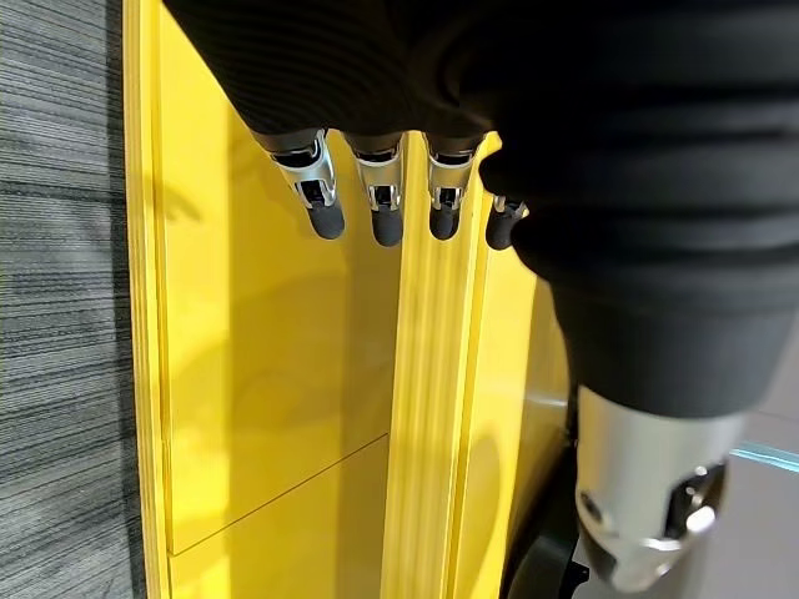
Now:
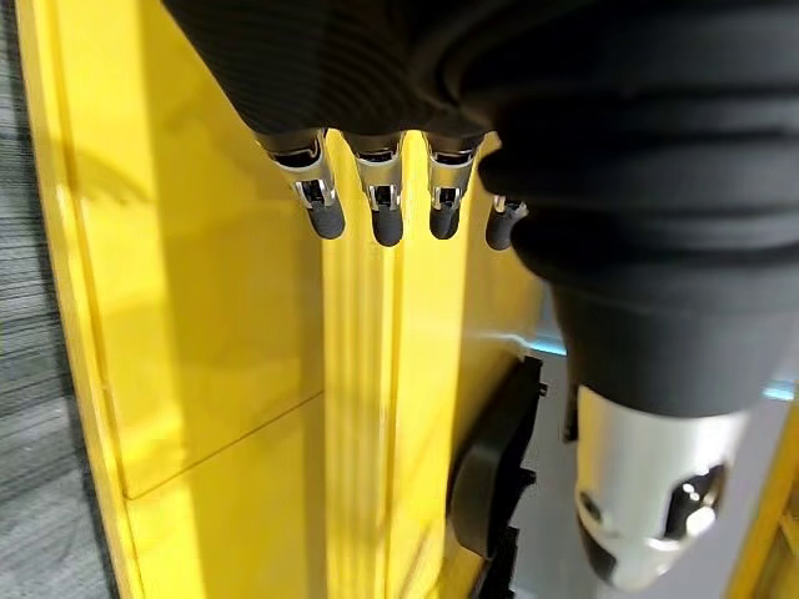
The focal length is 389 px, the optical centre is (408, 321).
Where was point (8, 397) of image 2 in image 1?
[71, 440]
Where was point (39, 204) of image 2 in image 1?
[122, 259]
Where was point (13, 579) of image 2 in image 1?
out of view
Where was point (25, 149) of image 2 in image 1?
[114, 210]
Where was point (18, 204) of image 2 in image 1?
[104, 259]
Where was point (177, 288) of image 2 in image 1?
[237, 341]
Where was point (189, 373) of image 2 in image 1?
[239, 424]
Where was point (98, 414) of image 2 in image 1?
[153, 464]
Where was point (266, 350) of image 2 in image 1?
[312, 400]
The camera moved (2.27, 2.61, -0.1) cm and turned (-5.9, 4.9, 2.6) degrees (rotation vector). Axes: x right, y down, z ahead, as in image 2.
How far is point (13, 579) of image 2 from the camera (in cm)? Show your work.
In image 1: out of view, so can't triangulate
Depth ≈ 44.5 cm
